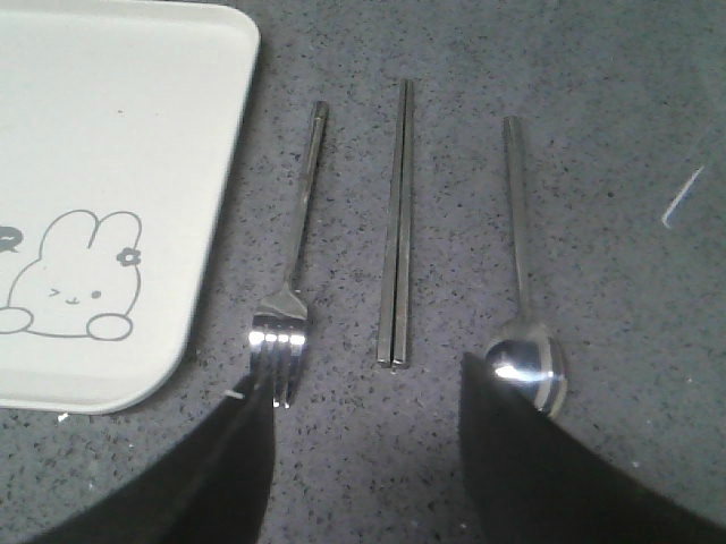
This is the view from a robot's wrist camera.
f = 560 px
<question>Which is nearest the camera out of the point at (543, 109) and the point at (550, 345)?</question>
<answer>the point at (550, 345)</answer>
<question>Which is nearest the camera out of the point at (701, 380) and the point at (700, 187)?</question>
<answer>the point at (701, 380)</answer>
<question>Which is nearest the camera out of the point at (360, 94) and the point at (222, 458)?</question>
<answer>the point at (222, 458)</answer>
<question>What distance separates the point at (90, 119) from the camera?</question>
<answer>0.328 metres</answer>
<question>What is the Euclidean distance between the point at (700, 187) and the point at (90, 119)?</question>
<answer>0.347 metres</answer>
